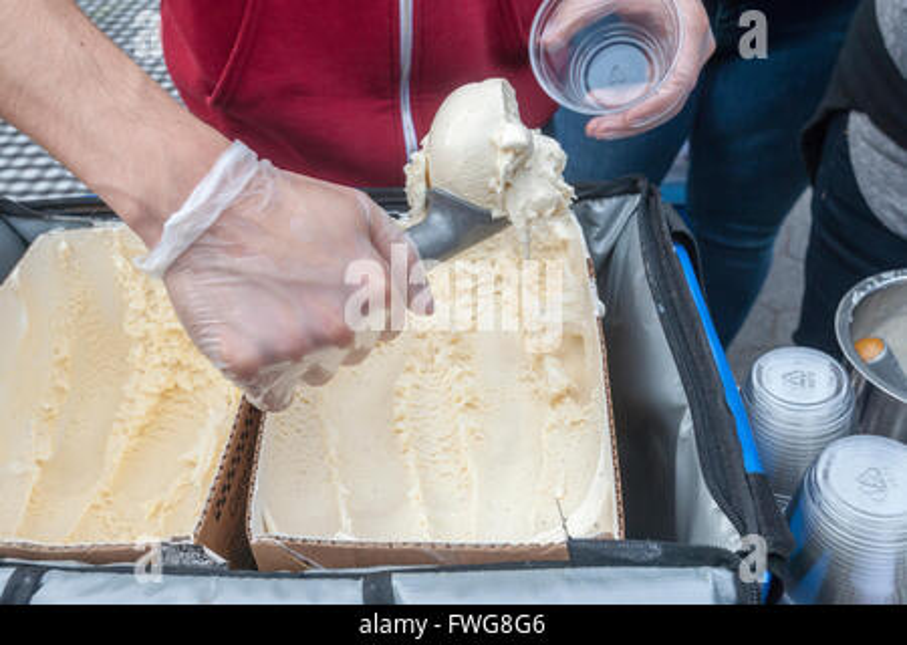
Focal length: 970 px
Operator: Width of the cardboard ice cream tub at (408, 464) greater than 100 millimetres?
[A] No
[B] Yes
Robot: B
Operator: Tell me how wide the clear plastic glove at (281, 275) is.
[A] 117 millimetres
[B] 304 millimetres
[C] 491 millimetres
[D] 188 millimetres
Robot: A
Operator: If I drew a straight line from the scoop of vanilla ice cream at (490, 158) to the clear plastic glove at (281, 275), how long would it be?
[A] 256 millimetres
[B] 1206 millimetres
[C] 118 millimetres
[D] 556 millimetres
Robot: C
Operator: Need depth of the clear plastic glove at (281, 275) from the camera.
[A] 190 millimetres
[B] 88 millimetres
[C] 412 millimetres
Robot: C
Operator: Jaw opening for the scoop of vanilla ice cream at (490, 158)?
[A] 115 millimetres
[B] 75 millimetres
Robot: B
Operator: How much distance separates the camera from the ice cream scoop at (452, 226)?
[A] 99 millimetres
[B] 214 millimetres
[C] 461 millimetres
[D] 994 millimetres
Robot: C
